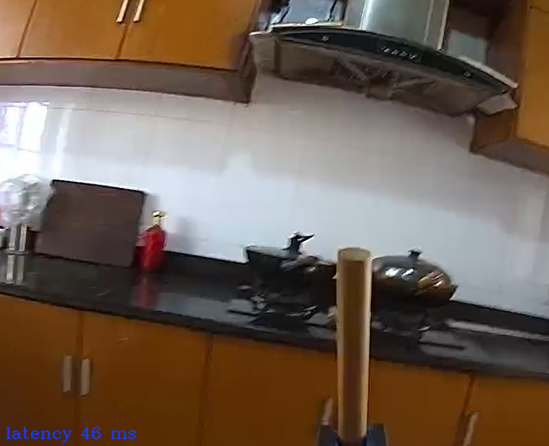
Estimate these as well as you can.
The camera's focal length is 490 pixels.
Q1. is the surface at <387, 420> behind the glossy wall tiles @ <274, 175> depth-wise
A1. No

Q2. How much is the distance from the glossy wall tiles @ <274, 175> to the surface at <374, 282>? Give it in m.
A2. 0.60 metres

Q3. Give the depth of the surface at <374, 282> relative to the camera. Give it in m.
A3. 1.54 metres

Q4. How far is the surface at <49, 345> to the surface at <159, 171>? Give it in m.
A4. 0.82 metres

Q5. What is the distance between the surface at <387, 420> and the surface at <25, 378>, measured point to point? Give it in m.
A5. 1.10 metres

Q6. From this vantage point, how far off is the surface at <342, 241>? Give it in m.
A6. 1.88 metres

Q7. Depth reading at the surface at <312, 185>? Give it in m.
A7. 1.88 metres

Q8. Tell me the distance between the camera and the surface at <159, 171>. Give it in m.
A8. 1.89 metres

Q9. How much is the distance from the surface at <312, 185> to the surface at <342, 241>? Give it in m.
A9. 0.24 metres

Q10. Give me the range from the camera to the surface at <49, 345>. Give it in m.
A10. 1.31 metres

